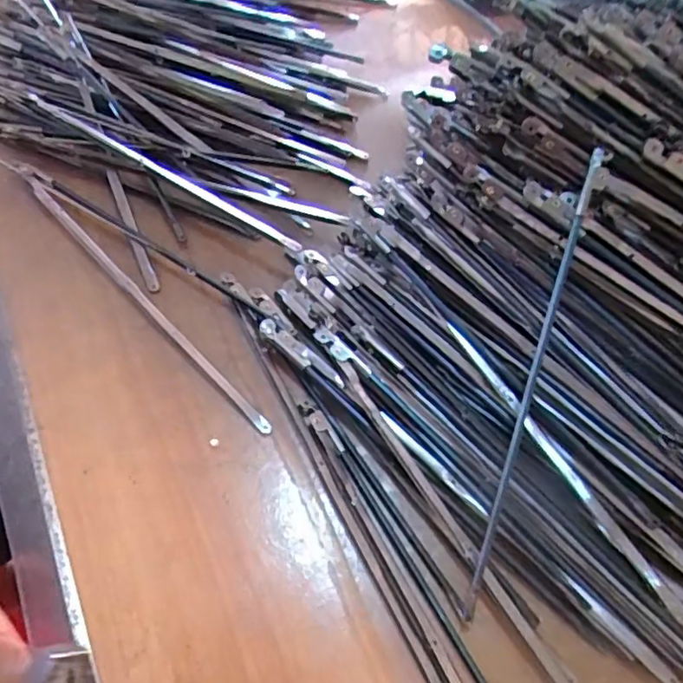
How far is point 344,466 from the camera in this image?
23.2 cm

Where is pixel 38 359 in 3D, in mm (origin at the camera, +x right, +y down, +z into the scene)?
(-126, 7, 252)

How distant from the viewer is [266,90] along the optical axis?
348 millimetres

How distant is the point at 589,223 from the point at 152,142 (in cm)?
21.0

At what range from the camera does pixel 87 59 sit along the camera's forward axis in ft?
1.080

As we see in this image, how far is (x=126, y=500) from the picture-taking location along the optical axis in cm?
22.4

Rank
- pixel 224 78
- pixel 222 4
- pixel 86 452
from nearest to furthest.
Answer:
1. pixel 86 452
2. pixel 224 78
3. pixel 222 4

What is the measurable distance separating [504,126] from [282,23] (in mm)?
223

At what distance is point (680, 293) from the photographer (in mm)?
220

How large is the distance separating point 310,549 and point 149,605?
57 mm

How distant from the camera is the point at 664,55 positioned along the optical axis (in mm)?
224

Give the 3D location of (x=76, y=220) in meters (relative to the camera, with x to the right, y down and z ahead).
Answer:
(-0.126, -0.058, 0.289)

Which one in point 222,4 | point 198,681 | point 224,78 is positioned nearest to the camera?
point 198,681

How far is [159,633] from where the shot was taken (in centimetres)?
20.1

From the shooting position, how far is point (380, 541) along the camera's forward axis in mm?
220

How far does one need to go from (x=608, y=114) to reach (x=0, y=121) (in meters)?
0.296

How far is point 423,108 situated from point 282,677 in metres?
0.227

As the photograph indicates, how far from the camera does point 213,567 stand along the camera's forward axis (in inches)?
8.40

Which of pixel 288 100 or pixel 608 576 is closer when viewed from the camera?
pixel 608 576

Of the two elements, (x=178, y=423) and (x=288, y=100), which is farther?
(x=288, y=100)

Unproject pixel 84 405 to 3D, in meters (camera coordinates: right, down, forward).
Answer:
(-0.103, 0.026, 0.244)

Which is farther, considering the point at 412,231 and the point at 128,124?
the point at 128,124

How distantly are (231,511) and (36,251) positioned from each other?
157mm
